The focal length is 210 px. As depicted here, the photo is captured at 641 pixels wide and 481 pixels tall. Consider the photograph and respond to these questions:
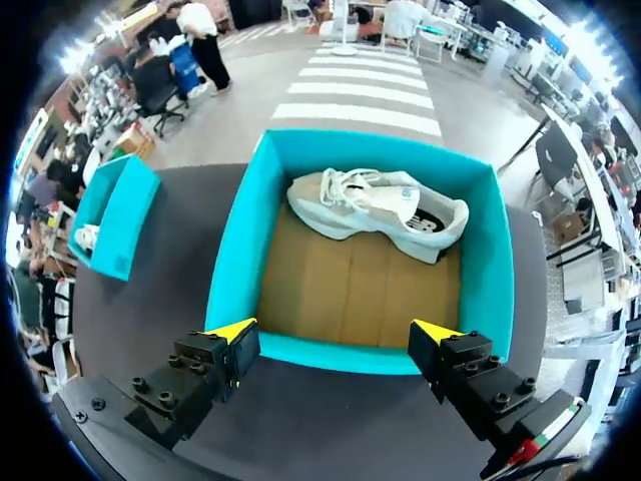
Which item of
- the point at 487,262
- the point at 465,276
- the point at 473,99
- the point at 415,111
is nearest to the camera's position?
the point at 487,262

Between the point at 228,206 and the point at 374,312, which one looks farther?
the point at 228,206

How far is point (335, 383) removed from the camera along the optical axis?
296 mm

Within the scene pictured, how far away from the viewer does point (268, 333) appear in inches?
12.17

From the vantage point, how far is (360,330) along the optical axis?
1.040 feet

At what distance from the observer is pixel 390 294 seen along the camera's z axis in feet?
1.094

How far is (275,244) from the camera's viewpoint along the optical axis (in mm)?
364

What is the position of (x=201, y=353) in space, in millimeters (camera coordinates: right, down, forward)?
(-53, 42, 64)

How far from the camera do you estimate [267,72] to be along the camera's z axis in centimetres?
186.5

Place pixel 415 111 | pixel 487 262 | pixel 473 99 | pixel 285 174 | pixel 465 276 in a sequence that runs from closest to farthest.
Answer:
pixel 487 262 < pixel 465 276 < pixel 285 174 < pixel 415 111 < pixel 473 99

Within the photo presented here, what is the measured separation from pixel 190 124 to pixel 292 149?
2310 mm

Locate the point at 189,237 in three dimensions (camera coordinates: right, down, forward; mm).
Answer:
(-314, -18, 380)

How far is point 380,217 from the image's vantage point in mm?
266

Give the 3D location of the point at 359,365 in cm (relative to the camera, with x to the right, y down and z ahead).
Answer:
(2.4, 11.7, 18.3)

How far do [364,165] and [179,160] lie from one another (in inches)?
77.70

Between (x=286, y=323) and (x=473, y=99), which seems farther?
(x=473, y=99)

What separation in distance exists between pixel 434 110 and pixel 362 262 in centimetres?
199.8

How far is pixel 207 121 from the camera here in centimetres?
160.0

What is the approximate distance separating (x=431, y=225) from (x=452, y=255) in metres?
0.083

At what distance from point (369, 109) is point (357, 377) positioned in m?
1.873

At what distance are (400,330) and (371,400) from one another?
0.135m

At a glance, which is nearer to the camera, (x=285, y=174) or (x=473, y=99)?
(x=285, y=174)

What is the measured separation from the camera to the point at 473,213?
1.042 ft
